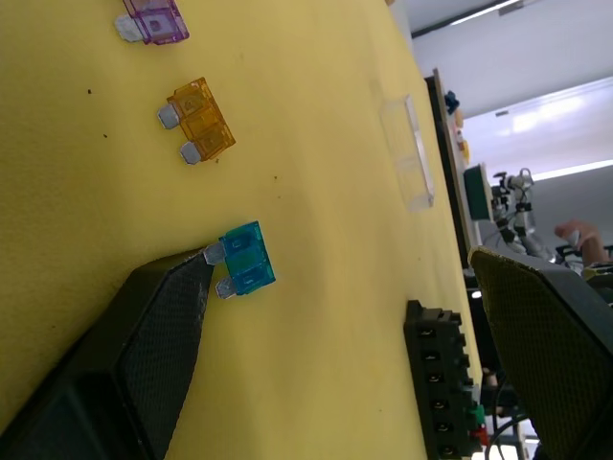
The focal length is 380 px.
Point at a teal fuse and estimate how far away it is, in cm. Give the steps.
Location: (241, 248)
Endpoints: (229, 232), (249, 293)
Span in the image = √((249 - 229)² + (293 - 232)²) = 64 px
Actual span ≈ 1.7 cm
Depth = focal length · actual span / span in the image = 380 · 1.7 / 64 = 10.1 cm
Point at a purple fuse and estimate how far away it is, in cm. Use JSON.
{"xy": [154, 21], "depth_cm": 9.0}
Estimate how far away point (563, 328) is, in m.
0.062
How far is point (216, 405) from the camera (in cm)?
8.4
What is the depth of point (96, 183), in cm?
7.0
